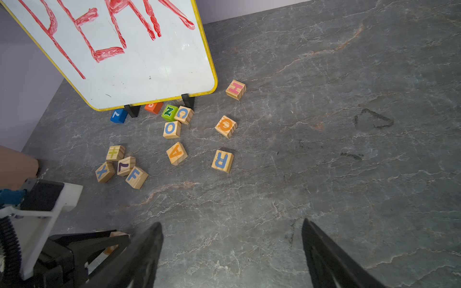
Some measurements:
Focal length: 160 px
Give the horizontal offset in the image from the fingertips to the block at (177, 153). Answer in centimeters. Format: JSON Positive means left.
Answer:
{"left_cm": 10.4}
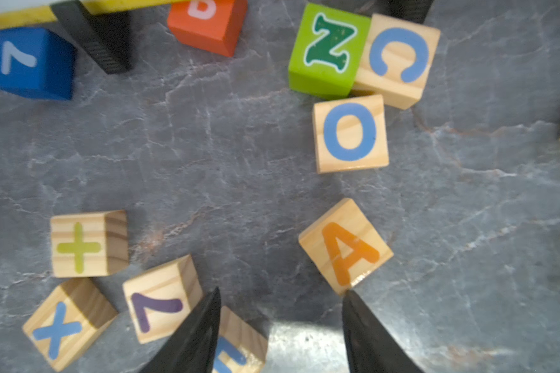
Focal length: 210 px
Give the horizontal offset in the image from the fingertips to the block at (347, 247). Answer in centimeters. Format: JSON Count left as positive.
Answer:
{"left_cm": -3.2}
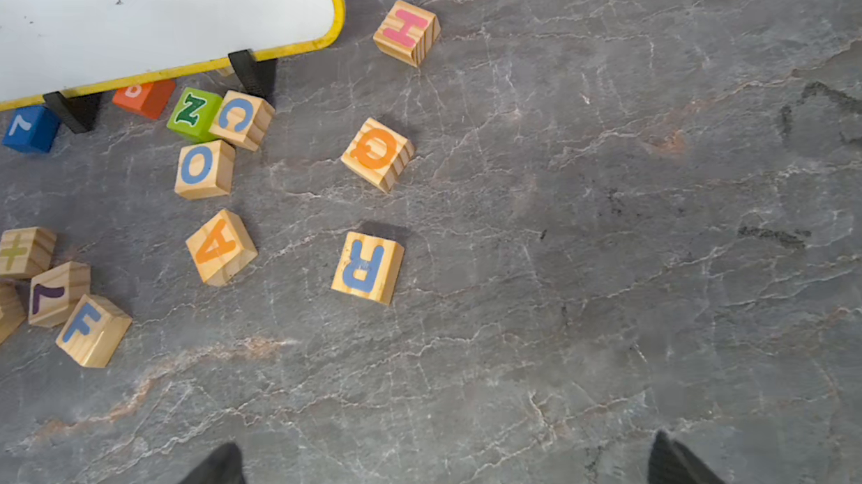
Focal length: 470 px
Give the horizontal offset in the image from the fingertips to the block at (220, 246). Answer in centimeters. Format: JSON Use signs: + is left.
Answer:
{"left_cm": 13.0}
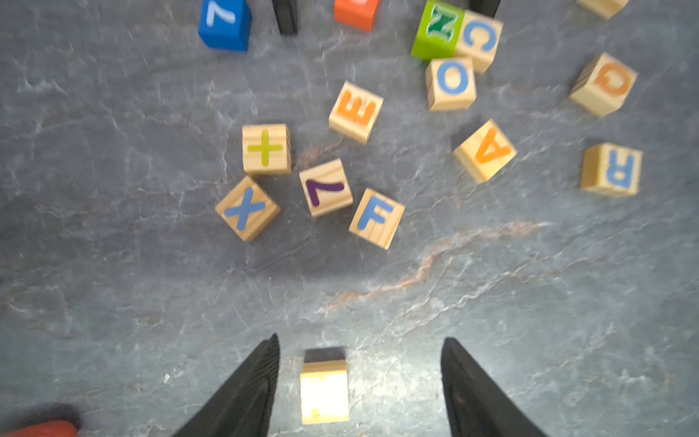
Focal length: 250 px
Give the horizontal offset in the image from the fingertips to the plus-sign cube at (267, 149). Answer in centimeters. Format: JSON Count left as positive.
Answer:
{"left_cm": 5.8}
